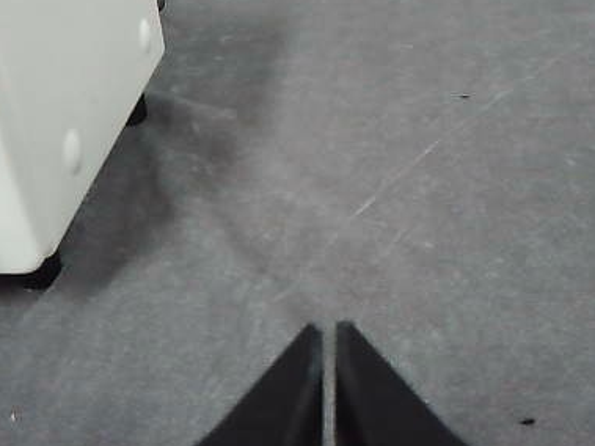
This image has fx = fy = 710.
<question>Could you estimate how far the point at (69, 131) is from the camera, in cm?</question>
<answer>29.4 cm</answer>
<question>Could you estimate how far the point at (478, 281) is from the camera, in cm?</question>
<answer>30.4 cm</answer>
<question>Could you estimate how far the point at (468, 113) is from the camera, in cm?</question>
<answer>41.8 cm</answer>
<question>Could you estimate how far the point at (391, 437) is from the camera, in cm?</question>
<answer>8.4 cm</answer>
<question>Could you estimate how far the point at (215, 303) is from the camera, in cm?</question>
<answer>30.0 cm</answer>
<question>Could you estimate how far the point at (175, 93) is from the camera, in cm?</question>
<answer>45.4 cm</answer>
